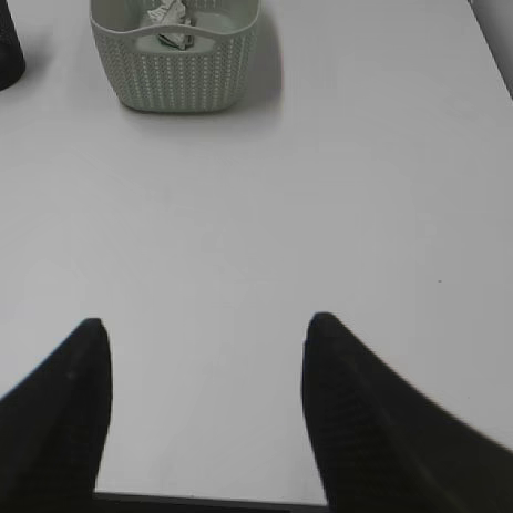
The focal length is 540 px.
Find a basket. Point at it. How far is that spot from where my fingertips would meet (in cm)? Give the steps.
Where the fingertips would meet: at (209, 359), depth: about 12.1 cm
Basket: at (157, 78), depth: about 46.9 cm
Forward = object depth - fingertip depth = 46.9 - 12.1 = 34.8 cm
Right of the fingertips: about -4.8 cm
Down from the fingertips: about -17.0 cm
Straight-line distance = sqrt(forward^2 + right^2 + down^2) = sqrt(34.8^2 + (-4.8)^2 + (-17.0)^2) = 39.0 cm
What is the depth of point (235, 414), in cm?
34.1
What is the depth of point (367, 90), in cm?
53.1
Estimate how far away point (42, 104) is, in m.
0.520
